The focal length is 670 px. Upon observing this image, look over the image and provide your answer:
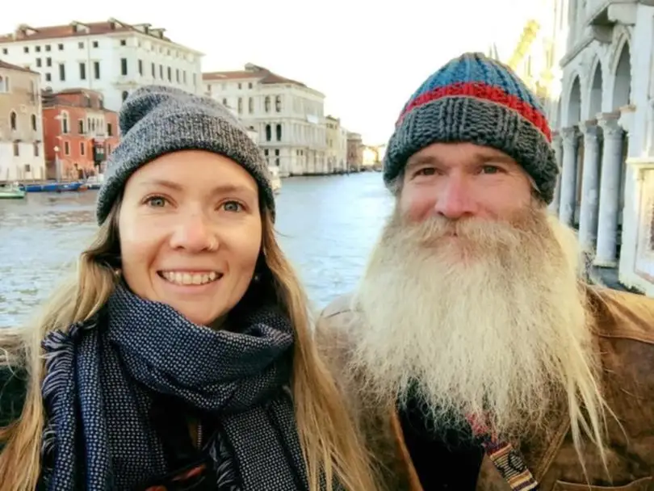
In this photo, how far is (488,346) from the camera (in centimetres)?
153

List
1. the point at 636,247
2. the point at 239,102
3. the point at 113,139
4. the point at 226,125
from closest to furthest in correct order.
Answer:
the point at 226,125 → the point at 636,247 → the point at 113,139 → the point at 239,102

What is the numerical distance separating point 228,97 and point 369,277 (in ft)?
234

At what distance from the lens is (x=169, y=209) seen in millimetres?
1180

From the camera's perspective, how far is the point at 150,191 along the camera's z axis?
1.17m

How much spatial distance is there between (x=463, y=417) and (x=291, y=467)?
0.45 meters

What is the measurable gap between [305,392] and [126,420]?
365mm

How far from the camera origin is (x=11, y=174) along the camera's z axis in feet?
111

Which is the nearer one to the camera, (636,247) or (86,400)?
(86,400)

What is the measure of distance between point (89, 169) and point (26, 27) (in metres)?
23.9

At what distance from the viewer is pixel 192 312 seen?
3.94 ft

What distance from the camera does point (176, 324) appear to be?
1.13 meters

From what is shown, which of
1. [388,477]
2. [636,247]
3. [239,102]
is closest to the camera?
[388,477]

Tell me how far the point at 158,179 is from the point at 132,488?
51cm

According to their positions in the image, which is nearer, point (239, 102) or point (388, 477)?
point (388, 477)

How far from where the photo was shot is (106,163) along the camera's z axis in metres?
1.27

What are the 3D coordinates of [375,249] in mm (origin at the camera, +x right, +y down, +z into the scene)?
(129, 10, 1810)

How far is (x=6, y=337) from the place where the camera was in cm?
117

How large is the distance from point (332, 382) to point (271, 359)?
220mm

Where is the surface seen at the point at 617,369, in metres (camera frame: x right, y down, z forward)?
(0.63, 0.27, 1.45)

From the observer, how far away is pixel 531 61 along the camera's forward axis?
19469 mm

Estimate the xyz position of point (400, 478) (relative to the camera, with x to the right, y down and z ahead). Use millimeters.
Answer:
(164, 517, 1491)

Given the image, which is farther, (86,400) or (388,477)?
(388,477)
